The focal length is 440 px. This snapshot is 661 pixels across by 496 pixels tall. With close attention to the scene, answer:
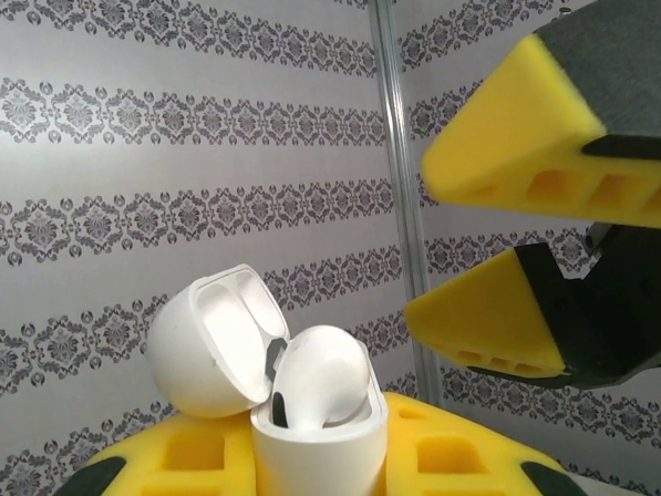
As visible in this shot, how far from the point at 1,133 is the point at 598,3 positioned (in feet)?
1.82

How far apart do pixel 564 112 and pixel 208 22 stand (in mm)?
674

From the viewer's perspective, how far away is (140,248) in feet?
1.81

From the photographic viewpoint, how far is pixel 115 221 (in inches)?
21.06

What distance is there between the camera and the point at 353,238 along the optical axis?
815 mm

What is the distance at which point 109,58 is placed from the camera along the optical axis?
0.54m

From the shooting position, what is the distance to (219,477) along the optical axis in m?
0.06

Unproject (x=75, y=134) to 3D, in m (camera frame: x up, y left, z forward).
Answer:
(0.136, 0.304, 0.510)

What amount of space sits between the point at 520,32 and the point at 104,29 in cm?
61.6

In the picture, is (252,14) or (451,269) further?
(451,269)

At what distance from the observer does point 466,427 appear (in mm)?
73

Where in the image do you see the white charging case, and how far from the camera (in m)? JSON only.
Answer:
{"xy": [318, 456], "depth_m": 0.059}

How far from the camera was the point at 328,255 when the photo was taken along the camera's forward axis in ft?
2.52

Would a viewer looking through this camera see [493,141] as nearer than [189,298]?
No

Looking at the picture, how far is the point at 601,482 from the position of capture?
0.64 metres

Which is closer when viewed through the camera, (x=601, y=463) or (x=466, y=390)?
(x=601, y=463)

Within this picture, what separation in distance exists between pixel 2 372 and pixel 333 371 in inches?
20.79

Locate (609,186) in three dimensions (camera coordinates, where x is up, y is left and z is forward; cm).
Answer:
(1.3, -5.9, 9.3)

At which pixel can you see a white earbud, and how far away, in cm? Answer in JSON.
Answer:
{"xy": [321, 373], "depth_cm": 6.8}
